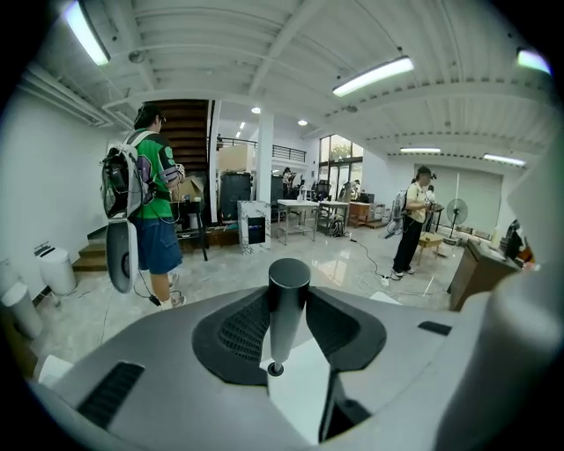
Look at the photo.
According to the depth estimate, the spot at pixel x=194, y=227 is 7 ft from the camera.
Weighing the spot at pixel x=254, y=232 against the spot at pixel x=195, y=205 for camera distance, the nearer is the spot at pixel x=195, y=205.
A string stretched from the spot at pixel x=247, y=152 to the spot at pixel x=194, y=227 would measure 8 ft.
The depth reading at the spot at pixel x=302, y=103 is 7 ft.
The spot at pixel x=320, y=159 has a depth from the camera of 19 ft.
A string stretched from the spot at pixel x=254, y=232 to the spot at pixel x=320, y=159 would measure 18 ft.
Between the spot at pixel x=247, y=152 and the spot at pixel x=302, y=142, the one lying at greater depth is the spot at pixel x=302, y=142.
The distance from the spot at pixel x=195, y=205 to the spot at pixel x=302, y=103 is 10 ft.
